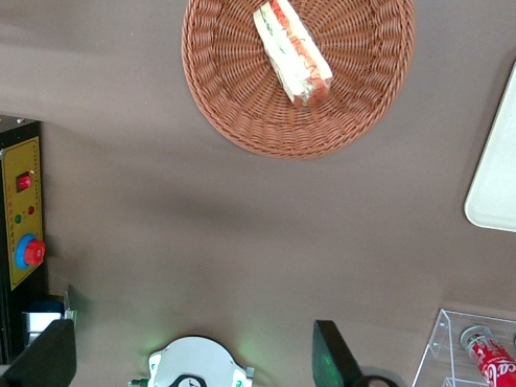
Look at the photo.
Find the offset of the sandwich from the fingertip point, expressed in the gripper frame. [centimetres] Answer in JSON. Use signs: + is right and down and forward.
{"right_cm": 9.2, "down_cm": -17.3, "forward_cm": 35.8}
